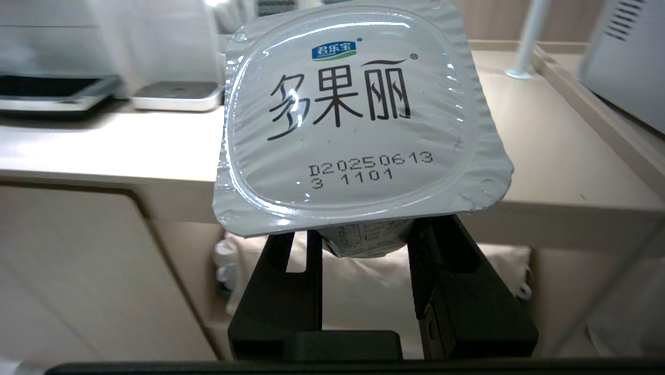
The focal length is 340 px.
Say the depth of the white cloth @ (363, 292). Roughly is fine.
81 centimetres

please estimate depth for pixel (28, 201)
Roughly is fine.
60 centimetres

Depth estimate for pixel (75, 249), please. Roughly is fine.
68 centimetres

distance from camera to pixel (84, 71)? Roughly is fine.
72 centimetres

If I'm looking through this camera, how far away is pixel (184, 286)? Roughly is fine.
75 centimetres

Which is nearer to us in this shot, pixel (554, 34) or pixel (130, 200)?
Pixel (130, 200)

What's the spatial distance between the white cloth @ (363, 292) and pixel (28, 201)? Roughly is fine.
69 centimetres

